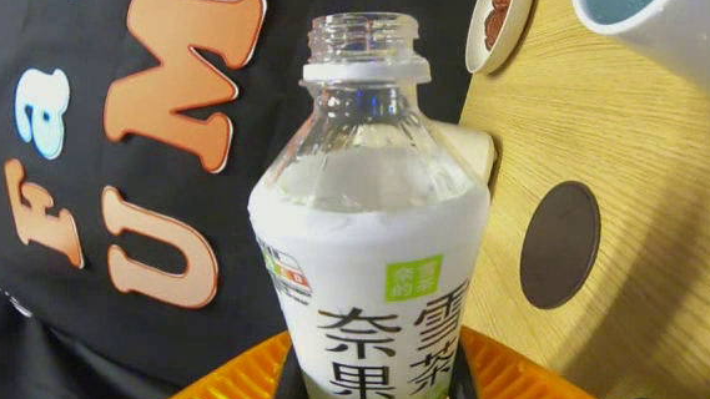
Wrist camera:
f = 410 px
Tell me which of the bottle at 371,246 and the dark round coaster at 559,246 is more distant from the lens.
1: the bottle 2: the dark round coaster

2

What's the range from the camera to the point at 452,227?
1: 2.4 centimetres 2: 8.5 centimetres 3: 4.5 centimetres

2

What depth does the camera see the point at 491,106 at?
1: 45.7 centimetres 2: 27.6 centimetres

1

